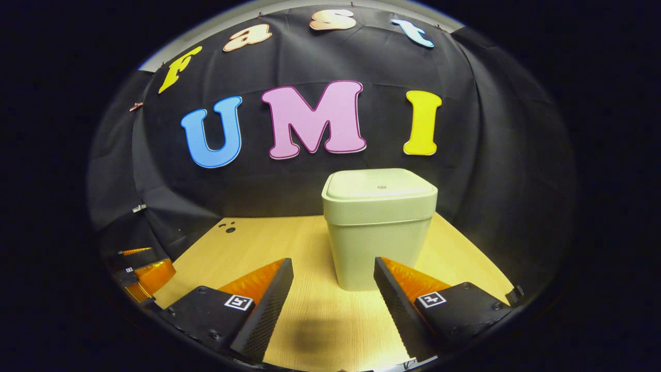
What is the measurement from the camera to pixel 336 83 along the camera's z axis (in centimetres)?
43.8

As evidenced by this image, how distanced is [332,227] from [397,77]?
0.590 m

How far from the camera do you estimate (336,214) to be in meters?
0.255

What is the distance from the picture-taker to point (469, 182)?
0.608 metres

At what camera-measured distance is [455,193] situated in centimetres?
65.8

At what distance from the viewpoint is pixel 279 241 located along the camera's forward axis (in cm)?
59.7

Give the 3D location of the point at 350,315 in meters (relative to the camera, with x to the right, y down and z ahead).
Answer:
(0.045, 0.316, 0.271)

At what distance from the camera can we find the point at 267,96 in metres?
0.453

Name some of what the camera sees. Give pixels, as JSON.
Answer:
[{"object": "desktop", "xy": [310, 325]}]

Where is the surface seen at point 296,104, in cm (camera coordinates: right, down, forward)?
(-11.4, -33.1, 47.4)

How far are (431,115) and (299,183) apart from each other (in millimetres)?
601

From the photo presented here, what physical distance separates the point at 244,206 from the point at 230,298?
760 millimetres

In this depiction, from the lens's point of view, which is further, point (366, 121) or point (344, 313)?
point (366, 121)

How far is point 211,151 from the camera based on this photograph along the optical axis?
0.524m

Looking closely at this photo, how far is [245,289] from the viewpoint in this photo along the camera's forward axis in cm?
8.2

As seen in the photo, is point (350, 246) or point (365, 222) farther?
point (350, 246)

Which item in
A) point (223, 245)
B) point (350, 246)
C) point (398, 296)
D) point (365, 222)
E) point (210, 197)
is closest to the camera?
point (398, 296)

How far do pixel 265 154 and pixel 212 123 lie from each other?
0.910 feet
